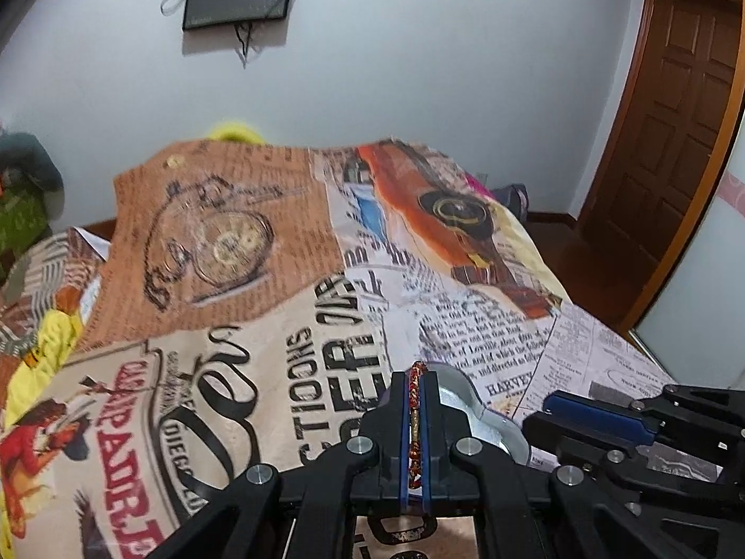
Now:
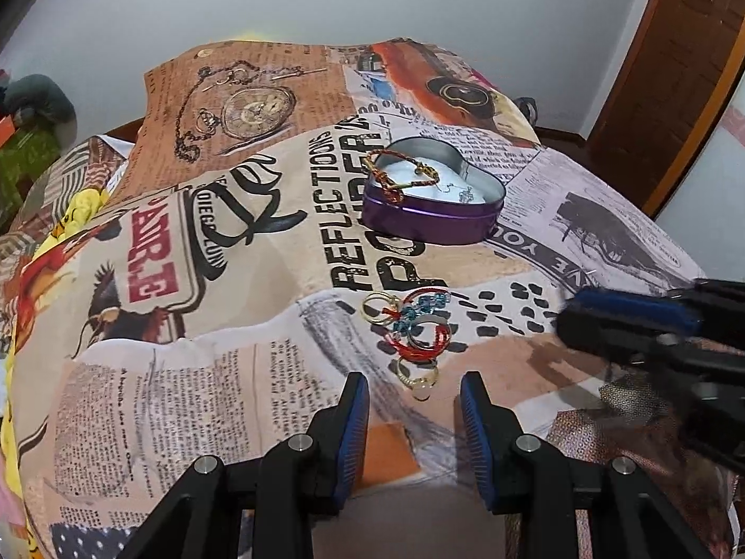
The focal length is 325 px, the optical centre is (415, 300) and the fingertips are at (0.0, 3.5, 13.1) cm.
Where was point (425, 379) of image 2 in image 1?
out of view
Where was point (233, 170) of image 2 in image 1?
[200, 379]
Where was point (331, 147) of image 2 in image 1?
[314, 367]
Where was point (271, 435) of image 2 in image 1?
out of view
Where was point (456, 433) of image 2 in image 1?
out of view
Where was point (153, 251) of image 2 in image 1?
[131, 505]
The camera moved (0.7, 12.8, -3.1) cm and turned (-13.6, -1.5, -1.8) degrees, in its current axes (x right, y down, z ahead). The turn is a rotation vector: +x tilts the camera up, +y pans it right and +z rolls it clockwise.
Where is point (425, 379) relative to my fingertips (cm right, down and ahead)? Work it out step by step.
Match in image 1: out of view, so can't triangulate
Depth: about 14.5 cm
Right of the camera = (x - centre x) * depth / focal length = (425 - 415) * 14.5 / 325 = 0.4 cm
Down from the camera = (y - centre y) * depth / focal length = (379 - 300) * 14.5 / 325 = 3.5 cm
From the fingertips = (right, down, depth) - fingertips = (0.4, 3.5, 14.5) - (0.0, 3.5, 13.1) = (0.4, 0.0, 1.4) cm
Between the fingers? maybe
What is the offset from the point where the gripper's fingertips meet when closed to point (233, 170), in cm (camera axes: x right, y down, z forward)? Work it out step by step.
Match in image 1: (200, 379)
Lens distortion: too large to triangulate
Depth: about 25.0 cm
Right of the camera: about -17.0 cm
Down from the camera: about -12.1 cm
From the fingertips = (right, down, depth) - fingertips = (-17.0, -12.1, 25.0) - (0.0, 3.5, 13.1) = (-17.0, -15.6, 11.9) cm
Between the fingers? no
